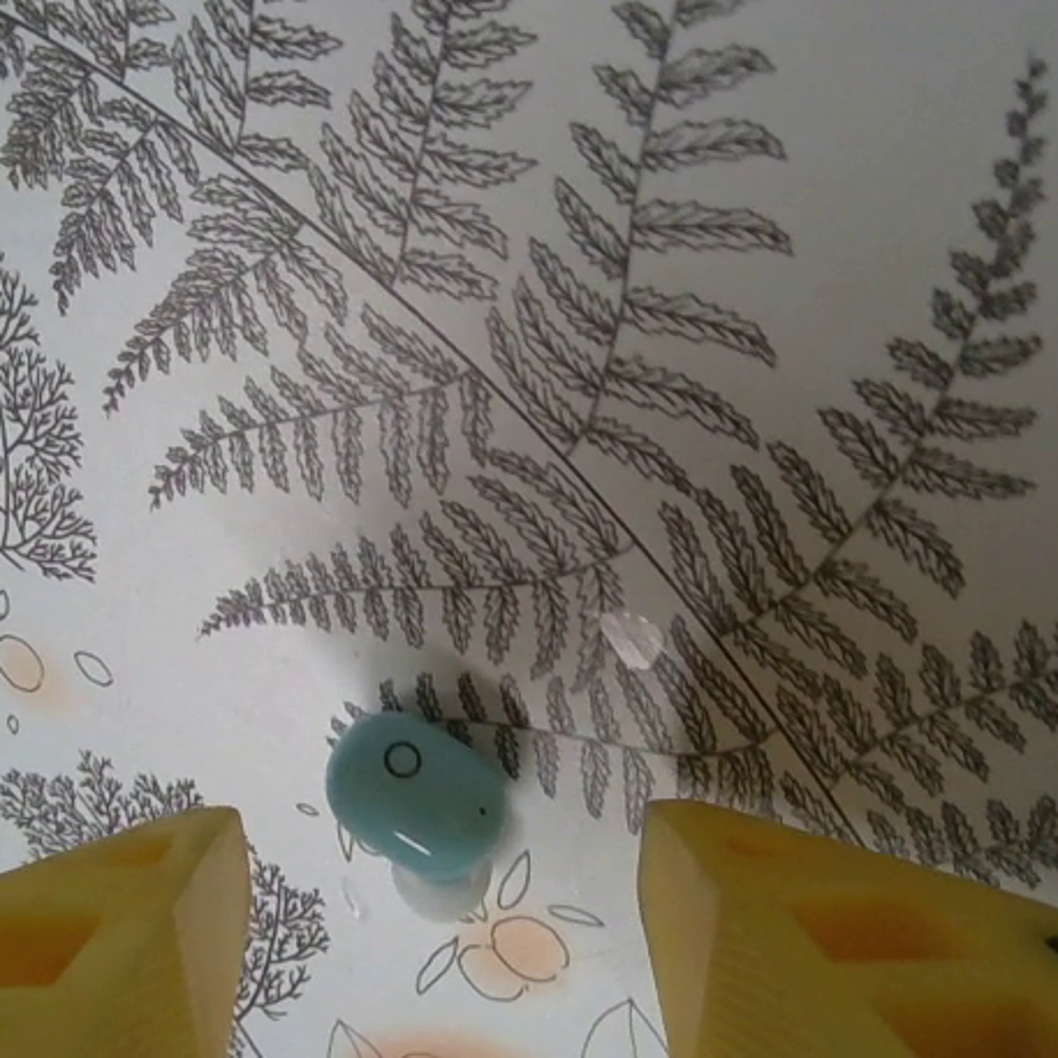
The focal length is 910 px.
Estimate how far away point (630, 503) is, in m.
0.092
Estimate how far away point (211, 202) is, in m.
0.096
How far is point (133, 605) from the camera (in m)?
0.120
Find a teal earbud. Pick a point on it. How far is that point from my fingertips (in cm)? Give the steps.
Where the fingertips would meet: at (444, 846), depth ~ 9.3 cm
Teal earbud: at (413, 792), depth ~ 10.2 cm
Forward = object depth - fingertip depth = 10.2 - 9.3 = 0.9 cm
Right of the fingertips ~ -0.3 cm
Down from the fingertips ~ -0.3 cm
Straight-line distance = sqrt(forward**2 + right**2 + down**2) = sqrt(0.9**2 + (-0.3)**2 + (-0.3)**2) = 1.0 cm
